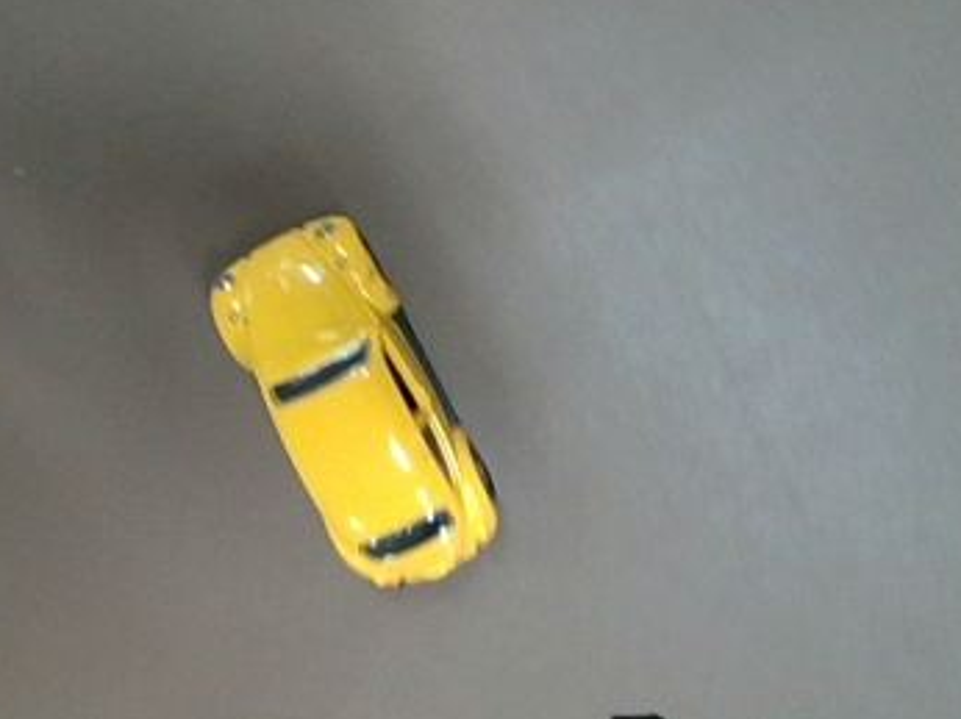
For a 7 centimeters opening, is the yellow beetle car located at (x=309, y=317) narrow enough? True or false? True
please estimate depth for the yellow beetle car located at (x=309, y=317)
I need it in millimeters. 271 millimeters
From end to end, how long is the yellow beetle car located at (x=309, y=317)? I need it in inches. 3.8 inches
